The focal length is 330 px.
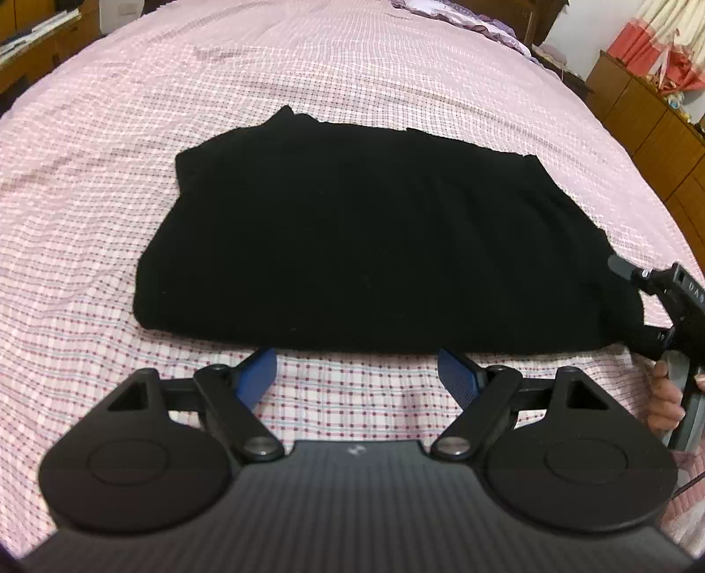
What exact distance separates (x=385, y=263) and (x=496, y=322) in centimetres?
9.2

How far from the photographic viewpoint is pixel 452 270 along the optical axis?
0.242m

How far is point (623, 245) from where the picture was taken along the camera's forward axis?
36.6 centimetres

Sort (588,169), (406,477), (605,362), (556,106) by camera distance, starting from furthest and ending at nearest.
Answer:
(556,106), (588,169), (605,362), (406,477)

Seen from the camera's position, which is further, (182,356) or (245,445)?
(182,356)

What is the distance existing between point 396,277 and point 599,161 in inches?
25.73

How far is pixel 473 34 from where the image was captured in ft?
3.450

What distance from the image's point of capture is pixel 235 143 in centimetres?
27.0

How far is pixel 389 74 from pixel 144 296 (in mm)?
470

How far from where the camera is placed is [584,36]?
1430 mm

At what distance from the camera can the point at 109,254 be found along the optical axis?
0.183 m

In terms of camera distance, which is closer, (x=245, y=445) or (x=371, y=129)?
(x=245, y=445)

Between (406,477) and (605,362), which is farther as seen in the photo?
(605,362)

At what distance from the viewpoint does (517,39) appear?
57.59 inches

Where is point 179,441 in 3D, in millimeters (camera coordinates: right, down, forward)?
(-37, 35, 55)

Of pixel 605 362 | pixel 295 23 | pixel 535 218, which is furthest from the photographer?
pixel 295 23

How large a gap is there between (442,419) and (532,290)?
14.2cm

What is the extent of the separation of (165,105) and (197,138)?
8.9 cm

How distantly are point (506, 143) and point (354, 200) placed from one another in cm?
28.0

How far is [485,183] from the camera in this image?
321 millimetres

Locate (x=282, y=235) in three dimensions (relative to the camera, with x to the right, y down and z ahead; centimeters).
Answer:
(-5.2, -2.6, 22.4)

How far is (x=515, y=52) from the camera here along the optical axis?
1.107 m

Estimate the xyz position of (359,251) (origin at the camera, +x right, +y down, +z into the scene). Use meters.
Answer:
(0.001, -0.015, 0.232)
